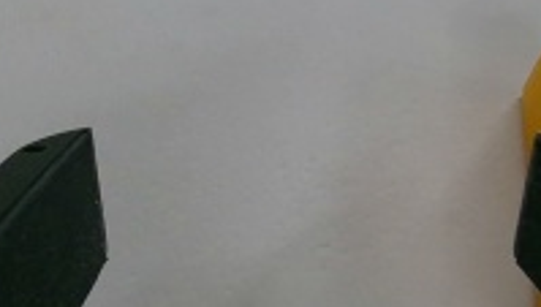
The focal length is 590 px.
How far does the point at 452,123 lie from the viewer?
186 millimetres

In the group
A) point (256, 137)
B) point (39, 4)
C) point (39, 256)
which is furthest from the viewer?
point (39, 4)

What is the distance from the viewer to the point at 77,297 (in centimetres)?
9.4

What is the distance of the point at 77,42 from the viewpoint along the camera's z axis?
19.2cm

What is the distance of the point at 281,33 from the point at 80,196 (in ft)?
0.39

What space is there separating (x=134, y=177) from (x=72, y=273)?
7.4cm

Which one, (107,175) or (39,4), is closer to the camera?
(107,175)

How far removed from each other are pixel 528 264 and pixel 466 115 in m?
0.09

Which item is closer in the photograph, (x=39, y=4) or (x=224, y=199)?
(x=224, y=199)

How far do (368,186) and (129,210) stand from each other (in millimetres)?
68

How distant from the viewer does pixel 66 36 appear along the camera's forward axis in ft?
0.63

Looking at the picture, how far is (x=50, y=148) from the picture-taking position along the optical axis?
3.80 inches

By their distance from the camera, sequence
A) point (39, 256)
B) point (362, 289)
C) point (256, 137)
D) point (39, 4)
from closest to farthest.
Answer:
point (39, 256), point (362, 289), point (256, 137), point (39, 4)

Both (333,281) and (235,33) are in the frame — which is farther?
(235,33)

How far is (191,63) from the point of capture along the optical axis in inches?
7.50

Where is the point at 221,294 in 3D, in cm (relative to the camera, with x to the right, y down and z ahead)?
(-1.3, 3.6, 14.9)

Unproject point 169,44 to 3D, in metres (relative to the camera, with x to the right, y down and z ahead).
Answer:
(-0.033, -0.035, 0.194)

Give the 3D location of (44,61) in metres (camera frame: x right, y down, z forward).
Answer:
(-0.071, -0.029, 0.186)

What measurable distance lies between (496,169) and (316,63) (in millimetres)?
65

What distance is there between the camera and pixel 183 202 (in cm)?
16.3

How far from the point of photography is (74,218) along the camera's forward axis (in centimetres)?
9.5

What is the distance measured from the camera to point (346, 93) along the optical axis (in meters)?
0.19

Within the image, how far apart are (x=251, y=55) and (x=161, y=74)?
0.03 metres
